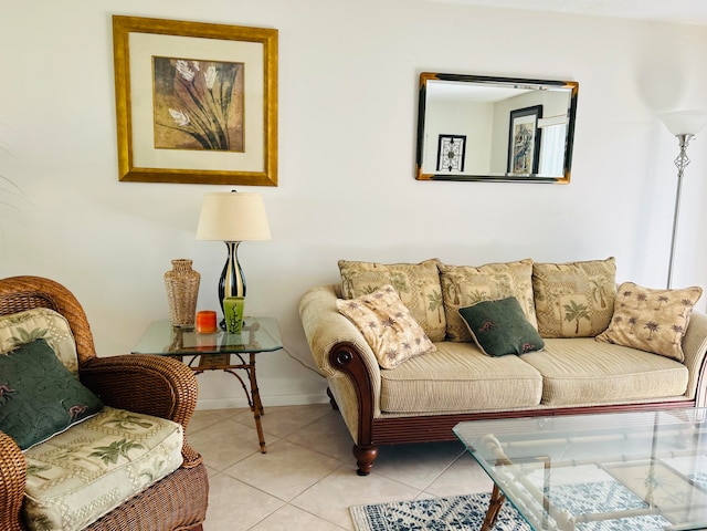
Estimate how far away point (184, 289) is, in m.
2.605
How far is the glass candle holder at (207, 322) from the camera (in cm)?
250.6
